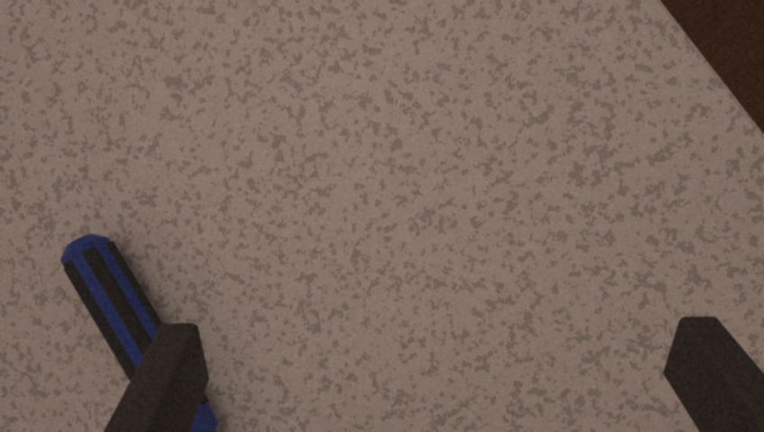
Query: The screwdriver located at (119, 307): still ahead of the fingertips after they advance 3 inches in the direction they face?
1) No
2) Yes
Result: 1)
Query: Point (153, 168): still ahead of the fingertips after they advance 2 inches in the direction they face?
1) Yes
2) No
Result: 1)
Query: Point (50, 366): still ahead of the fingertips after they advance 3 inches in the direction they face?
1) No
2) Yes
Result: 1)
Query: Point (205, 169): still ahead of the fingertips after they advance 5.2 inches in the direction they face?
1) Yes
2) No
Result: 2)
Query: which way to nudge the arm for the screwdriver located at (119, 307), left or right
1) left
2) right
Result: 1)
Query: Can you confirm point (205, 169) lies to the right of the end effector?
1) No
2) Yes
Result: 1)
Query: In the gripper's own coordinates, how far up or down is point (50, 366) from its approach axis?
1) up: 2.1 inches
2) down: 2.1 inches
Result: 2)
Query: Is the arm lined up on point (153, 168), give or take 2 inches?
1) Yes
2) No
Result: 2)
